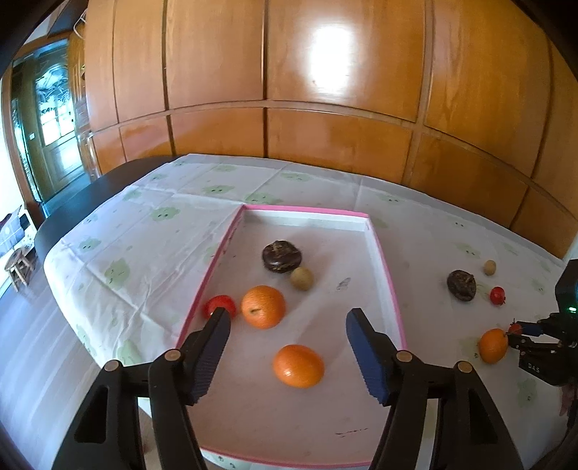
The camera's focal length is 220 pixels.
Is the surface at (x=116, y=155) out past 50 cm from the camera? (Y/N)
Y
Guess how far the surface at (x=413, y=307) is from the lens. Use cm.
21.9 cm
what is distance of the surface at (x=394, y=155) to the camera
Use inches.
18.8 in
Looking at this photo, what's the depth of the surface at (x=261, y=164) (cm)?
53.9 cm
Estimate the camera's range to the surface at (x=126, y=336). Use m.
0.173 m
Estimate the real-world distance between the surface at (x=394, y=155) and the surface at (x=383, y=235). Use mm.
274 mm
